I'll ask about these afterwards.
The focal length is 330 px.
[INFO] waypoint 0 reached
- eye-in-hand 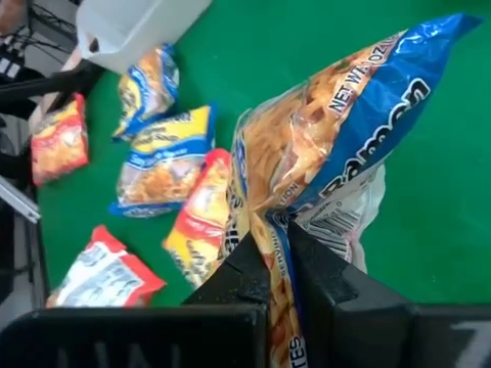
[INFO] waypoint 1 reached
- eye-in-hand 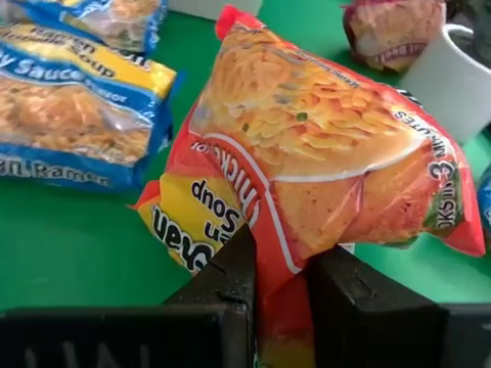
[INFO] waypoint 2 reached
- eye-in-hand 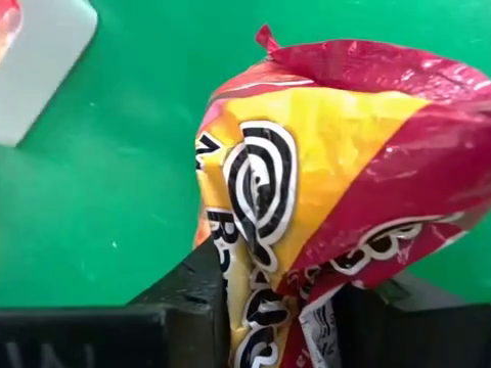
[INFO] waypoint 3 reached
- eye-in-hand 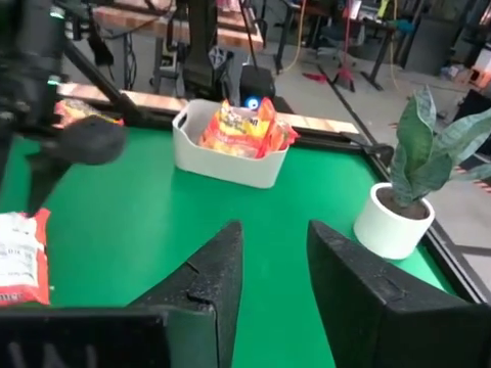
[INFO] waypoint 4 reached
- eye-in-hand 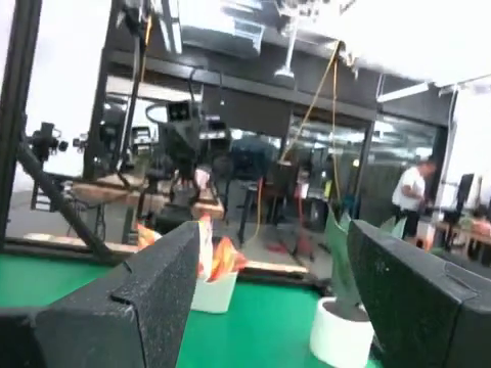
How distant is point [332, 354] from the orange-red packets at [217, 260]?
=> 0.254 m.
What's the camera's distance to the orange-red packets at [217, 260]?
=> 0.635 m.
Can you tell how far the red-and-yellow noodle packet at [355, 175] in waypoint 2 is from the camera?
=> 0.058 m.
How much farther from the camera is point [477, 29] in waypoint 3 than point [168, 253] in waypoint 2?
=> 4.072 m.
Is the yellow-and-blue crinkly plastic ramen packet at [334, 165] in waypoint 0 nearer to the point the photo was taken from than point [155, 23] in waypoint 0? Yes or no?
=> Yes.
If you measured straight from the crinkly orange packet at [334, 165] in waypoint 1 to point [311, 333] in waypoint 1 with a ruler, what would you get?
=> 0.044 m.
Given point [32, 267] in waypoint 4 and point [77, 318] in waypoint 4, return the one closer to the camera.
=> Point [77, 318] in waypoint 4.
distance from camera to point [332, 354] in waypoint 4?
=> 0.501 m.
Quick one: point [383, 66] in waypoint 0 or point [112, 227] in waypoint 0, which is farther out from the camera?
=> Point [112, 227] in waypoint 0.
